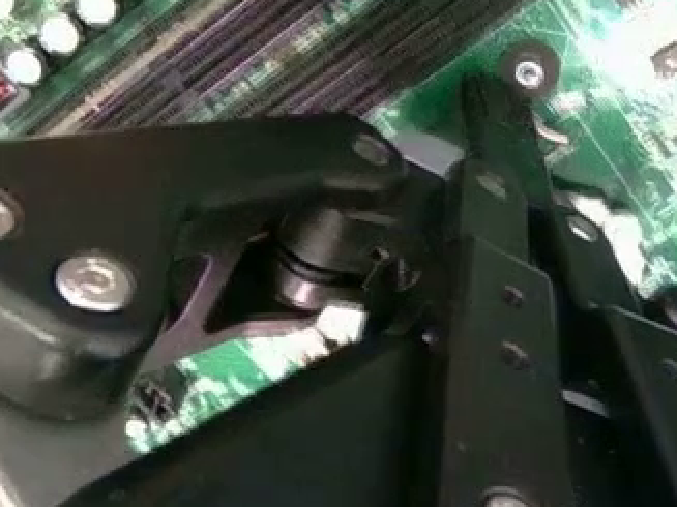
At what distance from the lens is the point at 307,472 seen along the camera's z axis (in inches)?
2.71

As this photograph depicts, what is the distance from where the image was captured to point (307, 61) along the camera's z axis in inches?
5.89

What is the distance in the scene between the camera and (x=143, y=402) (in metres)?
0.194

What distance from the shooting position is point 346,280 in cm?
11.4

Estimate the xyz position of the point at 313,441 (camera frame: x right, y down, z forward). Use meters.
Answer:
(-0.002, 0.016, 0.072)

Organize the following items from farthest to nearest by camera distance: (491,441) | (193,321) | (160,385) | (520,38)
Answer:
(160,385)
(520,38)
(193,321)
(491,441)

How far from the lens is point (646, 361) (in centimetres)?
9.0

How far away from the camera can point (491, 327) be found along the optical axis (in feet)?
0.277

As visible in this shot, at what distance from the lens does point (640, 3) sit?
14.1cm

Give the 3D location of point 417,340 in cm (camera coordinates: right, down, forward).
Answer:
(0.9, 0.9, 8.8)

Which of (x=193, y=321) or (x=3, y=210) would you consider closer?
(x=3, y=210)

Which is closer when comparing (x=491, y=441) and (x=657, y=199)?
(x=491, y=441)

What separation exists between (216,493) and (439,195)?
0.067 metres

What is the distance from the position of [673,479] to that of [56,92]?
128 mm

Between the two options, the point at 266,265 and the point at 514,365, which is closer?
the point at 514,365

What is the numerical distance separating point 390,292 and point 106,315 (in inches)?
1.88

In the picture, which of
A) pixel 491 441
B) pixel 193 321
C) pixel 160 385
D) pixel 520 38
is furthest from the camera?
pixel 160 385

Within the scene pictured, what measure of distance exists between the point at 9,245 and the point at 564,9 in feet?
0.351

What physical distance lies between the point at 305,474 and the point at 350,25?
0.098 metres

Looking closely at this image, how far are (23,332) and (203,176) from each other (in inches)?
1.17

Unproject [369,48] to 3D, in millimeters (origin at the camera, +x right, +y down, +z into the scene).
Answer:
(6, -37, 147)

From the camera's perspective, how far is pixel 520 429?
0.074 metres

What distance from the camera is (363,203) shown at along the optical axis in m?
0.109
